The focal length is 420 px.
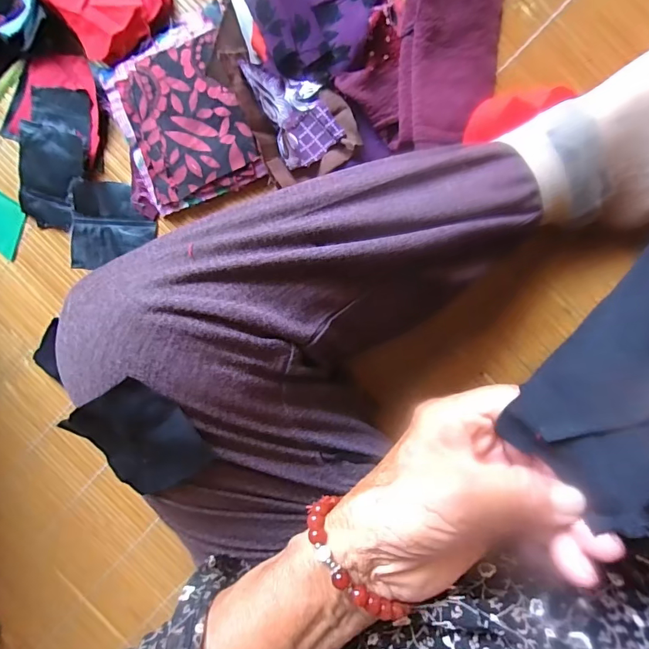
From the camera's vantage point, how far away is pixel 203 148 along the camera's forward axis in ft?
1.084

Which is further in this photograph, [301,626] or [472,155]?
[472,155]

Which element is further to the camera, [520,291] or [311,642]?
[520,291]

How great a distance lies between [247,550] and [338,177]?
0.246 metres

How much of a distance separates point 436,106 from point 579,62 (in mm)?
113

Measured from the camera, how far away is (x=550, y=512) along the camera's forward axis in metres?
0.175

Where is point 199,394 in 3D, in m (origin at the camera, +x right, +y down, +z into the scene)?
(-0.063, 0.035, 0.214)

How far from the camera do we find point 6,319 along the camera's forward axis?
15.89 inches

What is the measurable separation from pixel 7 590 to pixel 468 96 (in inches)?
24.62

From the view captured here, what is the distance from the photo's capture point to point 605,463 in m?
0.178

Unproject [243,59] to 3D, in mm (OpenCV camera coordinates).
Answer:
(-60, -196, 311)

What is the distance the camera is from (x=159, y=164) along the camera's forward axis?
1.105 feet

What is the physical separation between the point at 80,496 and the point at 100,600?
0.349 feet

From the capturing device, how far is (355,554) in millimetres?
182

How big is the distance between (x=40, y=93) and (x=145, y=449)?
1.046 ft

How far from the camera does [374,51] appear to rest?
0.318 meters

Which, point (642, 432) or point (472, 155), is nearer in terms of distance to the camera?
point (642, 432)

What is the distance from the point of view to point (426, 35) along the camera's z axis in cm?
30.9

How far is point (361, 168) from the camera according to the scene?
27.8 cm

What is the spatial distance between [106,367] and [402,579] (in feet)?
0.554

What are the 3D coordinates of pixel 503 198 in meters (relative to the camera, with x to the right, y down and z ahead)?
(0.113, -0.080, 0.266)

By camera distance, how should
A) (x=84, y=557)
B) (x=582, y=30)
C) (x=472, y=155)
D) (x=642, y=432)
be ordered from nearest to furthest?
(x=642, y=432)
(x=472, y=155)
(x=582, y=30)
(x=84, y=557)

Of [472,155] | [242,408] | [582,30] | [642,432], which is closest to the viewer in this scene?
[642,432]
